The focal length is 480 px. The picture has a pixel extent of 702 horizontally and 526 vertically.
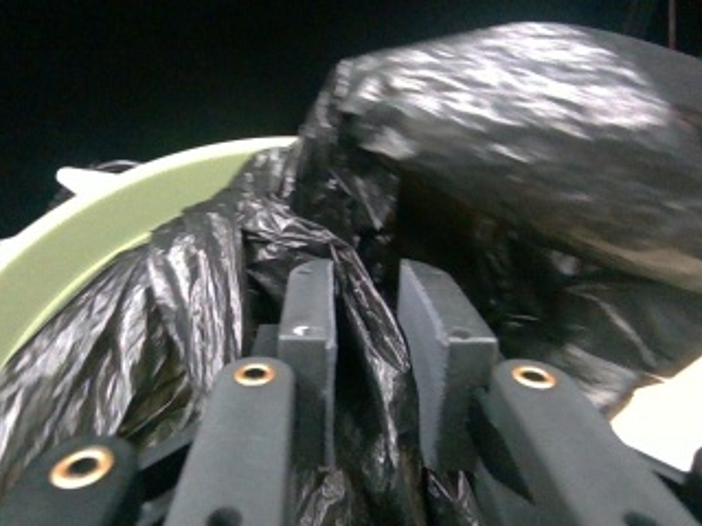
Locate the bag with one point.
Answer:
(468,185)

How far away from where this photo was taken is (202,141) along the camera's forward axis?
118.5 centimetres

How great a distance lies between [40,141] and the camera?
3.416ft

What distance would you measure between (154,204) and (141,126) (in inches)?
39.73

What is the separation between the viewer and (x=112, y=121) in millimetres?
1071

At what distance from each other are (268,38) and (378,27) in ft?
0.910

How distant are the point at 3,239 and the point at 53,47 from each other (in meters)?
0.555

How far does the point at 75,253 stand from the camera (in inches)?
8.19

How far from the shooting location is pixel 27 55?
3.012 ft

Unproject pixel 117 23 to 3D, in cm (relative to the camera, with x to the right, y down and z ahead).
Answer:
(-47.9, -49.3, 94.0)

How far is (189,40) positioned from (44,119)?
14.56 inches

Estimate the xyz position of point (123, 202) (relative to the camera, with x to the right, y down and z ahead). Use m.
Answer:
(-0.106, -0.028, 0.216)

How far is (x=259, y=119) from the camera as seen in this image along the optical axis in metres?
1.203

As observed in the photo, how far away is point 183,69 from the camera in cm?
104.8

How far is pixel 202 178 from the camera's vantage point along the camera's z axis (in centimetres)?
22.8
